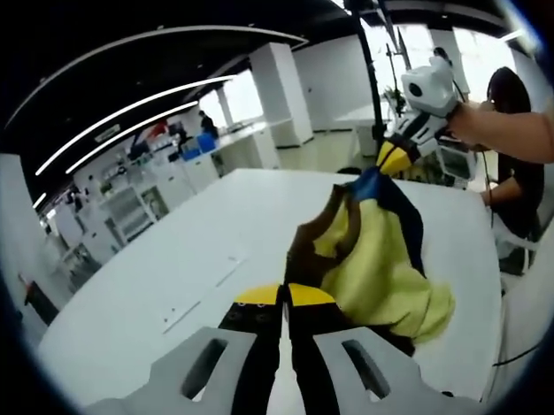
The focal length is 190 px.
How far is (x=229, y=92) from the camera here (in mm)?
4973

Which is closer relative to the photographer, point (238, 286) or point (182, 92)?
point (238, 286)

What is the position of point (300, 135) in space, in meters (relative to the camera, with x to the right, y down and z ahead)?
(0.525, -1.631, 4.052)

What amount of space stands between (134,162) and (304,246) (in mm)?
6160

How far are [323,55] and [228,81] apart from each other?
297.5 cm

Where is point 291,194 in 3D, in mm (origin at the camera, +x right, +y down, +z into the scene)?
(50, -45, 643)

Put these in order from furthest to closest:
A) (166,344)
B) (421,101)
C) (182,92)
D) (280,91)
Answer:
(182,92)
(280,91)
(166,344)
(421,101)

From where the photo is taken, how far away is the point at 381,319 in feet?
0.550

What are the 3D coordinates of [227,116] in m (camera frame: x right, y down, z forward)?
(-1.611, -2.940, 5.456)

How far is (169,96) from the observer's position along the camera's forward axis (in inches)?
181.33

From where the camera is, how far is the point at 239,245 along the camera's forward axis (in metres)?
0.479

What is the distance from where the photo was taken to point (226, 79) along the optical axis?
15.282ft

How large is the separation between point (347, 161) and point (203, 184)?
2.089m

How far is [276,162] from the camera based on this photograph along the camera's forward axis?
3.220 metres

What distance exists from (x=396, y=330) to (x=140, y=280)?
646mm

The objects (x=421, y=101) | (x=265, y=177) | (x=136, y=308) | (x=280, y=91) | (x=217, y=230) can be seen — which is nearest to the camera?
(x=421, y=101)

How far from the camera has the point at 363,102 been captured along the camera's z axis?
11.678 ft

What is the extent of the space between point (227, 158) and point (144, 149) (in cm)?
354.7

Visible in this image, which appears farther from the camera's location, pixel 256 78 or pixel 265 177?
pixel 256 78

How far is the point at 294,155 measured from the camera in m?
3.623

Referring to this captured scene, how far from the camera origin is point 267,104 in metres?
3.970

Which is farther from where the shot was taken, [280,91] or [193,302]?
[280,91]

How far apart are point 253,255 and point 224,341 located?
0.386 m
